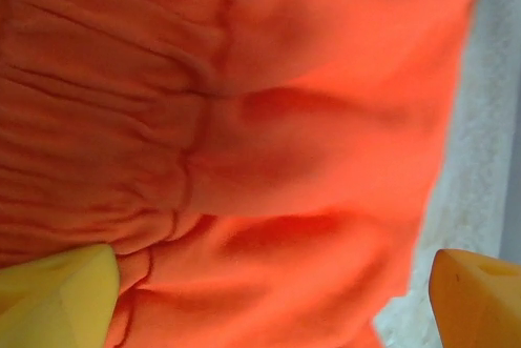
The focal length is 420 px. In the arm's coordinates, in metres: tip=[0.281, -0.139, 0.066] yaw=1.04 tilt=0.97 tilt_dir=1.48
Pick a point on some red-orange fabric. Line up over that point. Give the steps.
Red-orange fabric: pixel (200, 56)
Going straight down, the gripper lands at: (191, 239)
Offset right in the image ~ 0.001 m
Offset up in the image ~ 0.049 m
Image right, in the arm's axes = (cos(yaw), sin(yaw)) = (cos(1.04), sin(1.04)) = (0.506, 0.862)
Image up, in the arm's axes = (-sin(yaw), cos(yaw)) = (-0.862, 0.506)
Move = offset right * image right + offset up * image up = 0.001 * (0.506, 0.862) + 0.049 * (-0.862, 0.506) = (-0.042, 0.026) m
Goal = tip + move = (0.281, -0.139) + (-0.042, 0.026) = (0.239, -0.113) m
Distance to move = sqrt((-0.042)**2 + 0.026**2) = 0.049 m
Lined up before the move (within 0.02 m)? 0.049 >= 0.02, so no
